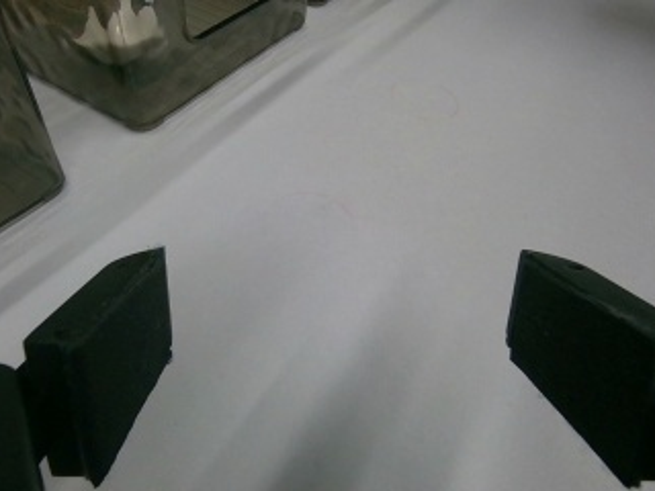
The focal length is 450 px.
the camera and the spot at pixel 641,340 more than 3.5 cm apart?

yes

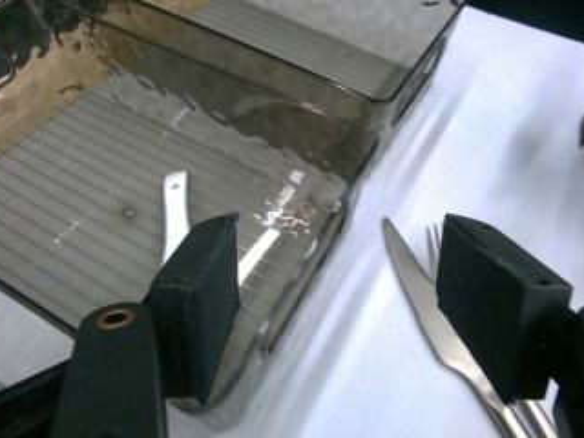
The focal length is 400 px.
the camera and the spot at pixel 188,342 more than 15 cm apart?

no

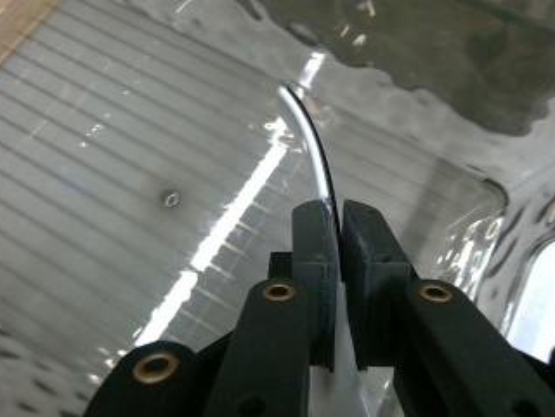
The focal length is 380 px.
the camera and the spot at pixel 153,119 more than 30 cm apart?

no

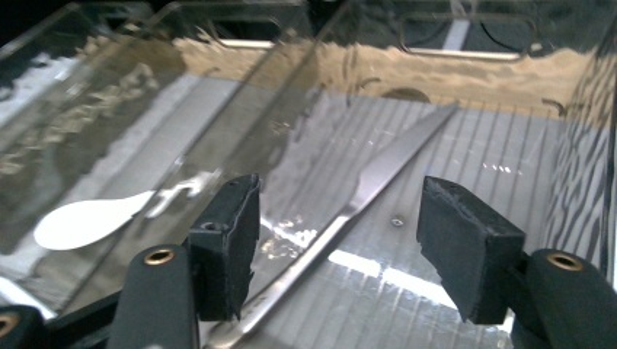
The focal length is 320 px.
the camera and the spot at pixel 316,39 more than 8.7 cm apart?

yes

